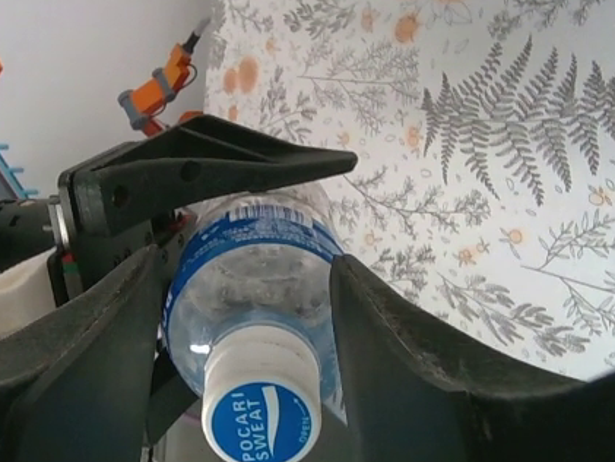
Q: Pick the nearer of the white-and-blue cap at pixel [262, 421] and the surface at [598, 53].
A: The white-and-blue cap at pixel [262, 421].
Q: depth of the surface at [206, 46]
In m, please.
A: About 0.759 m.
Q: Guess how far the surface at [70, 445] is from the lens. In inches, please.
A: About 2.9 in.
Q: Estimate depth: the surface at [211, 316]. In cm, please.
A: About 17.1 cm.
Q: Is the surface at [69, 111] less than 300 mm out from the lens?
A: No.
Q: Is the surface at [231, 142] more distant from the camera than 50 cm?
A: No.
